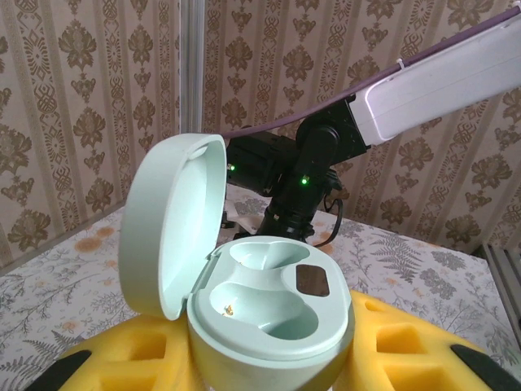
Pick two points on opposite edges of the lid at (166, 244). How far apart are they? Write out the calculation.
Physical span ~ 4.0 cm
Edges: (153, 314), (189, 134)
Span in pixels = sqrt((189 - 153)**2 + (314 - 134)**2) = 184 px
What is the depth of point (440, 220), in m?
0.69
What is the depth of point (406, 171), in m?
0.67
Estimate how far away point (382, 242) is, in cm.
63.6
